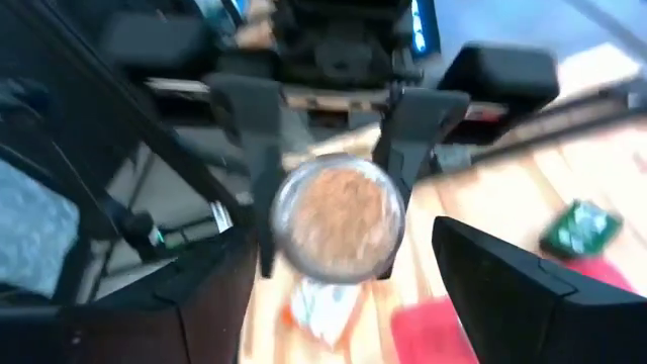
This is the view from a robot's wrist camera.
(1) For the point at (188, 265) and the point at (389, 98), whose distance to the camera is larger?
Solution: The point at (389, 98).
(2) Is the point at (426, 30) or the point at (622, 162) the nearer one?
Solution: The point at (622, 162).
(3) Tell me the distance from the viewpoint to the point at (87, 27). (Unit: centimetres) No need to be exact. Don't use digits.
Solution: Forty-one centimetres.
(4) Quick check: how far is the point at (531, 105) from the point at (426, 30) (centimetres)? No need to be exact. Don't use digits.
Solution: Two hundred twenty-nine centimetres.
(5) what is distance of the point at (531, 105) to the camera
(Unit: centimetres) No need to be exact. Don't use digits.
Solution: Fourteen centimetres.
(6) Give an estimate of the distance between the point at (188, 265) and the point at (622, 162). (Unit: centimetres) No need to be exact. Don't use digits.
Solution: Sixty-three centimetres.
